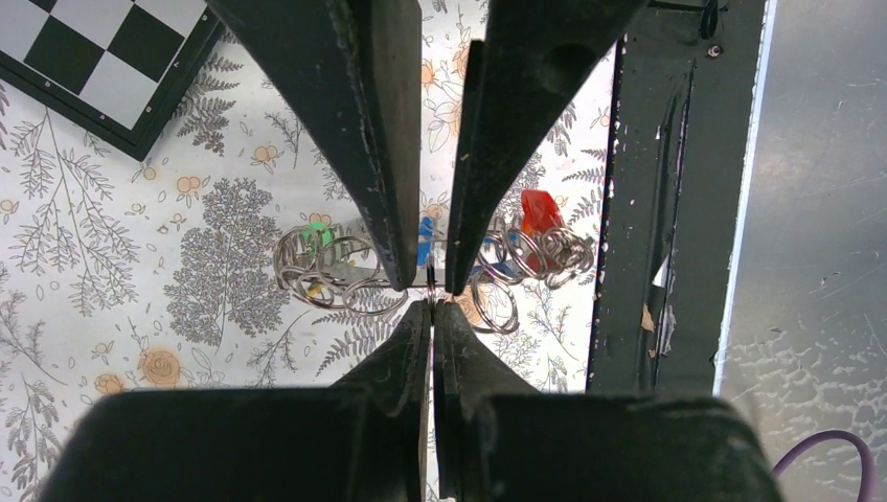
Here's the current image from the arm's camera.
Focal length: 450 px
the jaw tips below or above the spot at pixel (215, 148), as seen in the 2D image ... below
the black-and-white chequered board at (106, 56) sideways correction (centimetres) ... 21.8 to the left
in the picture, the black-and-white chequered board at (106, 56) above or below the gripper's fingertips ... above
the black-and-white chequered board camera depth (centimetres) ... 28.8
